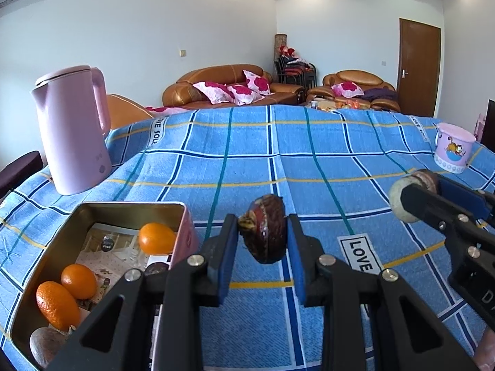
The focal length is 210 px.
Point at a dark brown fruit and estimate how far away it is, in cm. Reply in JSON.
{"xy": [266, 229], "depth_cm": 10.8}
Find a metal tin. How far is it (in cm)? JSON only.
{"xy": [179, 207], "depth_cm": 18.6}
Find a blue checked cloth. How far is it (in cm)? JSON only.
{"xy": [336, 152], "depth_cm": 37.2}
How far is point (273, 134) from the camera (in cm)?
39.0
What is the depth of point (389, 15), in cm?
266.7
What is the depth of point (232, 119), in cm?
40.9
